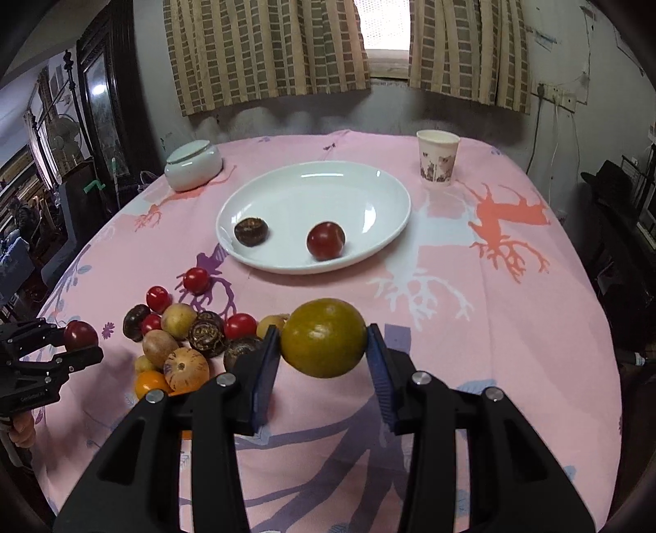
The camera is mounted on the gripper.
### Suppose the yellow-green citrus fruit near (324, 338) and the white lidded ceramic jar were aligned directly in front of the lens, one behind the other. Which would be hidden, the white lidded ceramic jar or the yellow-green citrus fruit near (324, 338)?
the white lidded ceramic jar

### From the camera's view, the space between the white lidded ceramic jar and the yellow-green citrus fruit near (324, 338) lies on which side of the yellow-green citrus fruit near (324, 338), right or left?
left

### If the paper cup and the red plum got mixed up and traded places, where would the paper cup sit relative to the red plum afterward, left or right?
left

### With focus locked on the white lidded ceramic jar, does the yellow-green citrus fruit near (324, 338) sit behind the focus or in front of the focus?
in front of the focus

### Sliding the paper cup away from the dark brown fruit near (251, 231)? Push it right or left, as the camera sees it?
right

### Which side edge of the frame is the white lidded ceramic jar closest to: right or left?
left

